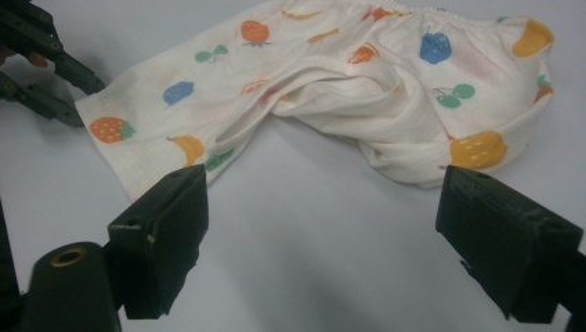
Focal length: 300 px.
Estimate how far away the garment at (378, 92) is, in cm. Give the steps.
Real span ~ 34.3 cm
Endpoints: (76, 105), (551, 85)
Span in pixels = sqrt((551 - 76)**2 + (105 - 85)**2) = 475 px
Distance from the camera = focal length * real span / span in pixels = 300 * 34.3 / 475 = 21.7 cm
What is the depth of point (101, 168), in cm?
21.6
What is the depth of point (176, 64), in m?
0.273
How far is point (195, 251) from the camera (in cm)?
8.3
